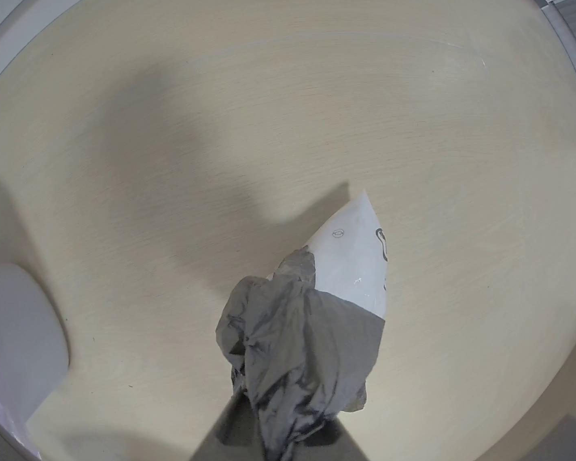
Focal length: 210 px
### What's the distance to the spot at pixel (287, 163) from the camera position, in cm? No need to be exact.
18 centimetres

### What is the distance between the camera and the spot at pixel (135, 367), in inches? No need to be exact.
7 inches

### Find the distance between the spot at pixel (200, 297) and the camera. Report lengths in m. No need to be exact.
0.18 metres

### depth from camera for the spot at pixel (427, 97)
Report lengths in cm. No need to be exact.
20 centimetres

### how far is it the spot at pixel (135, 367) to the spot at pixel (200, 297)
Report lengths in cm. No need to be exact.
13 centimetres

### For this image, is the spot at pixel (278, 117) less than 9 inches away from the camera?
yes

